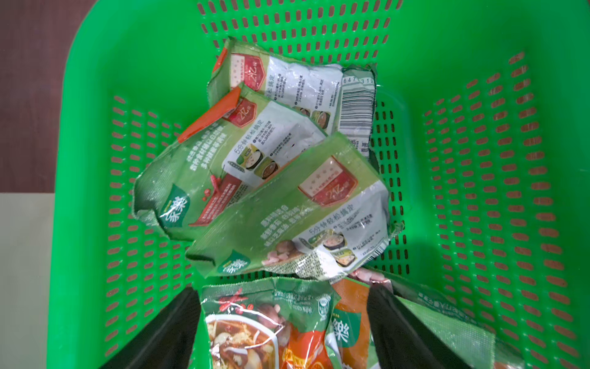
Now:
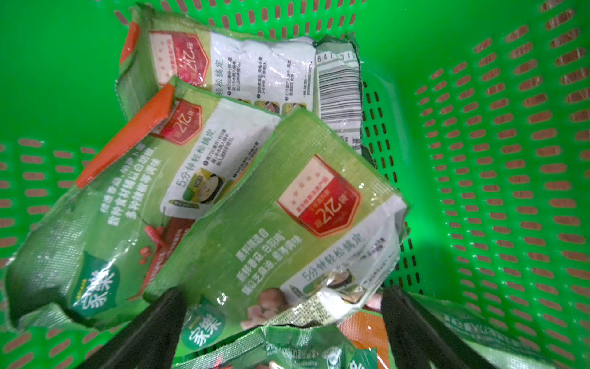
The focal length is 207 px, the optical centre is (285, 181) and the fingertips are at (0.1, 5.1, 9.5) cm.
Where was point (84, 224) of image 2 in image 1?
[175, 166]
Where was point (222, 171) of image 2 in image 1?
[263, 149]
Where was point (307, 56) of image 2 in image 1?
[336, 78]
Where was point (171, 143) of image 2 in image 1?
[234, 125]
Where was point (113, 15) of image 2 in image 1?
[211, 41]
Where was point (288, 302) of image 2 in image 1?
[297, 249]
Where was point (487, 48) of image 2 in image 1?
[474, 86]
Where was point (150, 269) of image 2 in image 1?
[206, 206]
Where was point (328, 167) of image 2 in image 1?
[339, 164]
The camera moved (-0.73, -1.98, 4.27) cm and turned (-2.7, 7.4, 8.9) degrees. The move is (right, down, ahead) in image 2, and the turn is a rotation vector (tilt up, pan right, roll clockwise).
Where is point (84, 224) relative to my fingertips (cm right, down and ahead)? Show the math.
In image 1: (175, 166)
Lens distortion: small
Corrected for the turn = (175, 166) rotated by (2.7, -7.4, -8.9) degrees = (136, 175)
Shift in x = 136 − 84 = 52 px
Pixels from centre = 136 − 285 = -149 px
Depth = (focal length × move right − pixels from centre × move ahead) / shift = (207 × (-0.73) − (-149) × 4.27) / 52 = (-151.11 − (-636.23)) / 52 = 485.12 / 52 = 9.3 cm
Right of the camera = (x − centre x) × depth / focal length = (84 − 285) × 9.3 / 207 = -9.0 cm
Down from the camera = (y − centre y) × depth / focal length = (224 − 181) × 9.3 / 207 = 1.9 cm
From the fingertips = (right, down, depth) − fingertips = (-9.0, 1.9, 9.3) − (0.1, 5.1, 9.5) = (-9.1, -3.2, -0.2) cm
Between the fingers? no
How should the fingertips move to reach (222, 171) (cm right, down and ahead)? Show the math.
In image 1: (263, 149)
Lens distortion: small
Corrected for the turn = (263, 149) rotated by (2.7, -7.4, -8.9) degrees = (230, 144)
Shift in y = 144 − 171 = -27 px
Pixels from centre = 144 − 181 = -37 px
Depth = (focal length × move down − pixels from centre × move ahead) / shift = (207 × (-1.98) − (-37) × 4.27) / (-27) = (-409.86 − (-157.99)) / (-27) = -251.87 / (-27) = 9.3 cm
Right of the camera = (x − centre x) × depth / focal length = (222 − 285) × 9.3 / 207 = -2.8 cm
Down from the camera = (y − centre y) × depth / focal length = (171 − 181) × 9.3 / 207 = -0.4 cm
From the fingertips = (right, down, depth) − fingertips = (-2.8, -0.4, 9.3) − (0.1, 5.1, 9.5) = (-2.9, -5.5, -0.2) cm
Between the fingers? no
